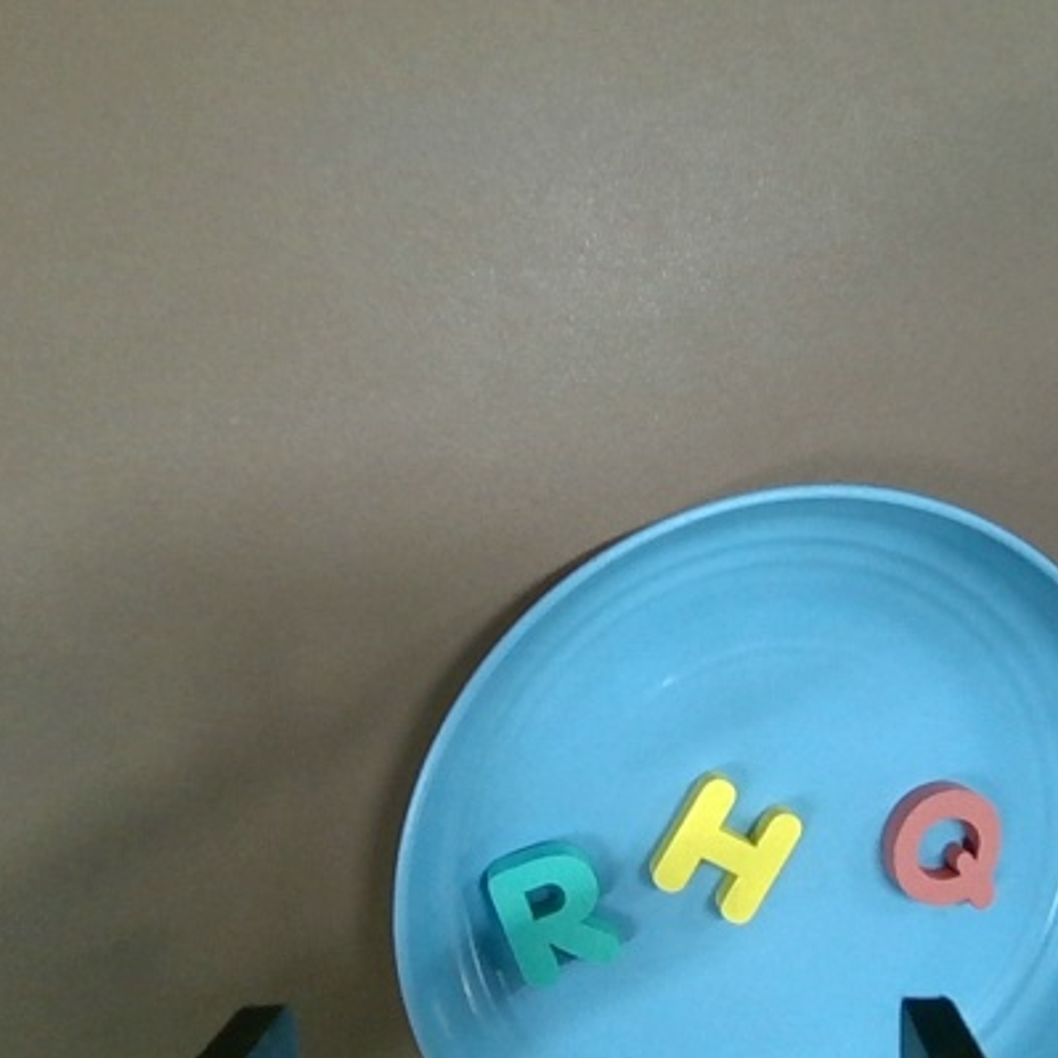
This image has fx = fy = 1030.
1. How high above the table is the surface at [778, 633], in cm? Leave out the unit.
0.0
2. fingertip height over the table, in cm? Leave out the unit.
9.6
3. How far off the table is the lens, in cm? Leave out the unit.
24.5
